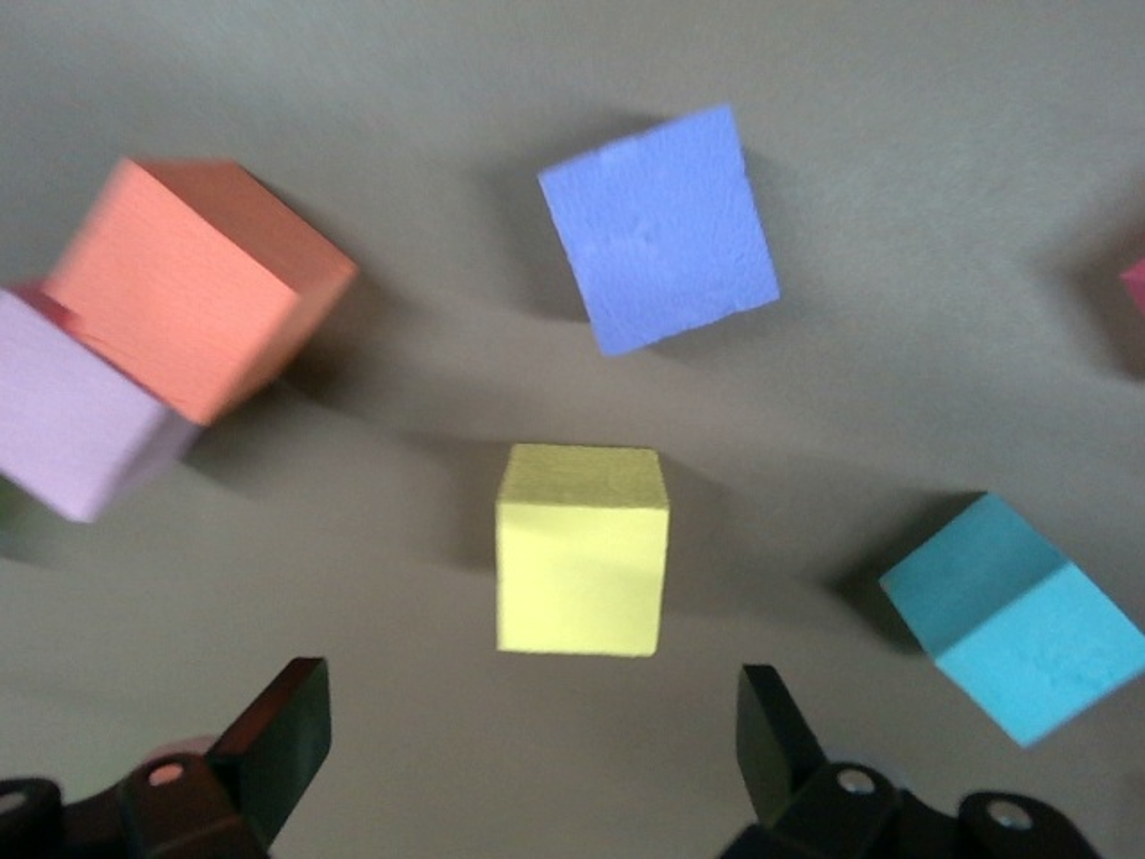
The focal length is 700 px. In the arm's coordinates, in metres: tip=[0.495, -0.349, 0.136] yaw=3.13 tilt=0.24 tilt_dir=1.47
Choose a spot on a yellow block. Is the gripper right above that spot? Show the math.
Yellow block: pixel (580, 548)
Where the gripper would land: (552, 541)
Error right in the image ≈ 0.010 m
Error up in the image ≈ -0.003 m
Image right, in the arm's axes = (cos(yaw), sin(yaw)) = (cos(3.13), sin(3.13)) = (-1.000, 0.012)
Image up, in the arm's axes = (-sin(yaw), cos(yaw)) = (-0.012, -1.000)
Move = error right × image right + error up × image up = 0.010 × (-1.000, 0.012) + (-0.003) × (-0.012, -1.000) = (-0.010, 0.003) m
New position = tip + move = (0.495, -0.349) + (-0.010, 0.003) = (0.485, -0.346) m
Distance to move = √((-0.010)² + 0.003²) = 0.010 m
Lined up (within 0.02 m)? 0.010 < 0.02, so yes
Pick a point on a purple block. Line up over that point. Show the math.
Purple block: pixel (76, 408)
Where the gripper would land: (552, 541)
Error right in the image ≈ -0.156 m
Error up in the image ≈ 0.051 m
Image right, in the arm's axes = (cos(yaw), sin(yaw)) = (cos(3.13), sin(3.13)) = (-1.000, 0.012)
Image up, in the arm's axes = (-sin(yaw), cos(yaw)) = (-0.012, -1.000)
Move = error right × image right + error up × image up = -0.156 × (-1.000, 0.012) + 0.051 × (-0.012, -1.000) = (0.155, -0.053) m
New position = tip + move = (0.495, -0.349) + (0.155, -0.053) = (0.650, -0.402) m
Distance to move = √(0.155² + (-0.053)²) = 0.164 m
Already lined up (within 0.02 m)? 0.164 ≥ 0.02, so no
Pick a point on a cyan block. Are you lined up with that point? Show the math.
Cyan block: pixel (1011, 618)
Where the gripper would land: (552, 541)
Error right in the image ≈ 0.167 m
Error up in the image ≈ -0.036 m
Image right, in the arm's axes = (cos(yaw), sin(yaw)) = (cos(3.13), sin(3.13)) = (-1.000, 0.012)
Image up, in the arm's axes = (-sin(yaw), cos(yaw)) = (-0.012, -1.000)
Move = error right × image right + error up × image up = 0.167 × (-1.000, 0.012) + (-0.036) × (-0.012, -1.000) = (-0.167, 0.038) m
New position = tip + move = (0.495, -0.349) + (-0.167, 0.038) = (0.328, -0.311) m
Distance to move = √((-0.167)² + 0.038²) = 0.171 m
Lined up (within 0.02 m)? 0.171 ≥ 0.02, so no
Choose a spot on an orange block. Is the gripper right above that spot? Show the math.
Orange block: pixel (197, 289)
Where the gripper would land: (552, 541)
Error right in the image ≈ -0.107 m
Error up in the image ≈ 0.090 m
Image right, in the arm's axes = (cos(yaw), sin(yaw)) = (cos(3.13), sin(3.13)) = (-1.000, 0.012)
Image up, in the arm's axes = (-sin(yaw), cos(yaw)) = (-0.012, -1.000)
Move = error right × image right + error up × image up = -0.107 × (-1.000, 0.012) + 0.090 × (-0.012, -1.000) = (0.106, -0.091) m
New position = tip + move = (0.495, -0.349) + (0.106, -0.091) = (0.601, -0.440) m
Distance to move = √(0.106² + (-0.091)²) = 0.140 m
Lined up (within 0.02 m)? 0.140 ≥ 0.02, so no
